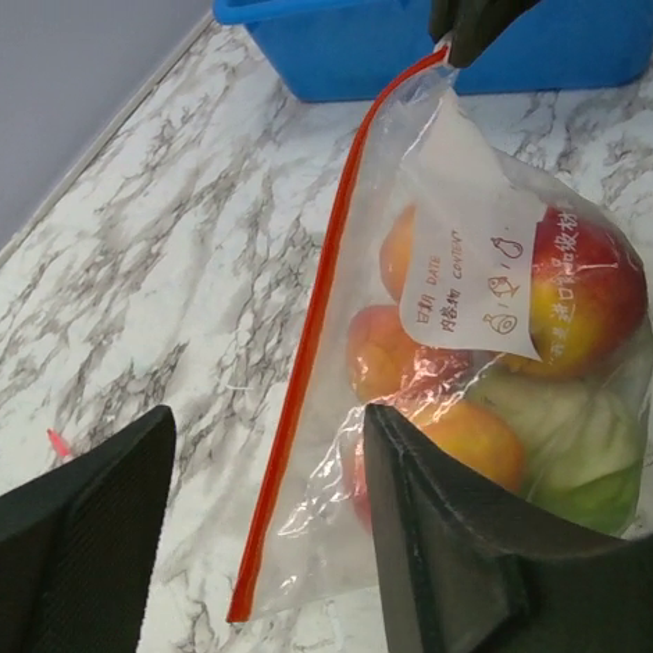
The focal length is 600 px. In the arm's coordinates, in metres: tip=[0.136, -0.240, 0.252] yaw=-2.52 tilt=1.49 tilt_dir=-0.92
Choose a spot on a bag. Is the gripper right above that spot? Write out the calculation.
Bag: at (478, 316)
Spot straight below the gripper: (453, 601)
Gap right in the image ≈ 0.051 m
Gap up in the image ≈ 0.070 m
Image right, in the arm's axes = (cos(yaw), sin(yaw)) = (cos(-2.52), sin(-2.52)) = (-0.813, -0.582)
Image up, in the arm's axes = (-sin(yaw), cos(yaw)) = (0.582, -0.813)
Move = gap right × image right + gap up × image up = 0.051 × (-0.813, -0.582) + 0.070 × (0.582, -0.813) = (-0.001, -0.087) m
Goal = tip + move = (0.136, -0.240) + (-0.001, -0.087) = (0.135, -0.327) m
Distance to move = √((-0.001)² + (-0.087)²) = 0.087 m
Lined up (within 0.02 m)? 0.087 ≥ 0.02, so no
